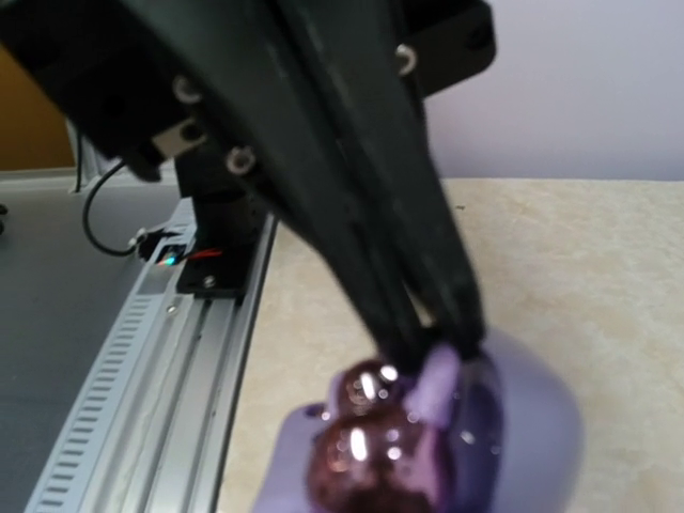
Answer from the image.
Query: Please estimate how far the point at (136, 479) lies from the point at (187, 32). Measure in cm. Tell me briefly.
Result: They're about 35.2 centimeters apart.
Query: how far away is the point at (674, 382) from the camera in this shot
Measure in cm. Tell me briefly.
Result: I'd estimate 40.5 centimeters.
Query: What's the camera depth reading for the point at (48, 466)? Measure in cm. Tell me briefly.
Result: Approximately 35.1 centimeters.
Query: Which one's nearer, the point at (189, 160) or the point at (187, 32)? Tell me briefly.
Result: That would be the point at (187, 32).
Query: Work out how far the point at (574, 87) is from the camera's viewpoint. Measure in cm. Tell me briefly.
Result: Around 71.6 centimeters.
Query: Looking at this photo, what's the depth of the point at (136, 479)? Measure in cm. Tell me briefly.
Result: Roughly 34.6 centimeters from the viewpoint.
